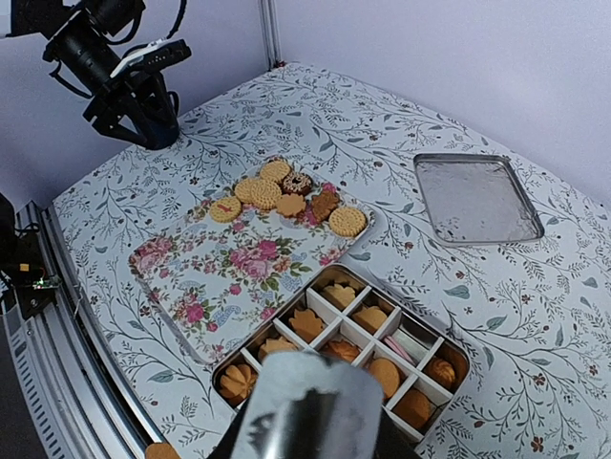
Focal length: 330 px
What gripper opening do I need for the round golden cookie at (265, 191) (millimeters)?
About 42 millimeters across.
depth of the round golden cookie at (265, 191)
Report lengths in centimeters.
About 46 centimeters from the camera.
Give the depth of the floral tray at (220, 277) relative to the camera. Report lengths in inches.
Somewhere near 15 inches.
